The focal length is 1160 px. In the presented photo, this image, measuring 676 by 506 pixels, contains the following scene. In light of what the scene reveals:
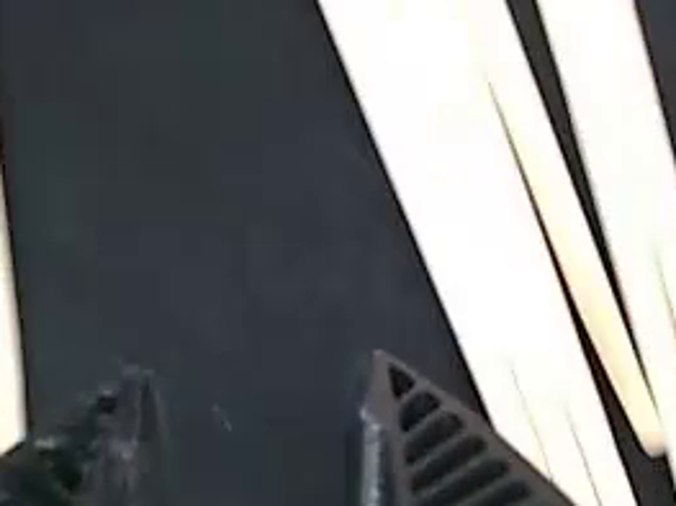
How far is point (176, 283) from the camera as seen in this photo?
171mm

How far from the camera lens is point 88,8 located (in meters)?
0.154

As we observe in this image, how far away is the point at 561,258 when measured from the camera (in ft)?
0.577

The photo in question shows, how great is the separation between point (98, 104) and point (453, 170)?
0.168 ft

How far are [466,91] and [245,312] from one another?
0.150ft

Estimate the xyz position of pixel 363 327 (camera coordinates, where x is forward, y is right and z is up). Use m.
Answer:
(0.178, 0.004, -0.011)

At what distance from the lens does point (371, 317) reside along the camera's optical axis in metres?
0.177

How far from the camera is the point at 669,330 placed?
0.183 metres

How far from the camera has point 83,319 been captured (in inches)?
6.74

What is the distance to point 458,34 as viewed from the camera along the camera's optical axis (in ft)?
0.528

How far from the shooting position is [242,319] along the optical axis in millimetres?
174

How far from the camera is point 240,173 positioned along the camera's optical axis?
0.165m

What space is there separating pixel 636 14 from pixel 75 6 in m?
0.076

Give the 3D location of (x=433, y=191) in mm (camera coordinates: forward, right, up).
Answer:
(169, 14, 9)

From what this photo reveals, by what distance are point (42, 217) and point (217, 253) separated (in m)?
0.026

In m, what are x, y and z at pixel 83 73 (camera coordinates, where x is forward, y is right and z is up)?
(0.157, -0.035, 0.025)

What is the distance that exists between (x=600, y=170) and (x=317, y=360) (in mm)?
50
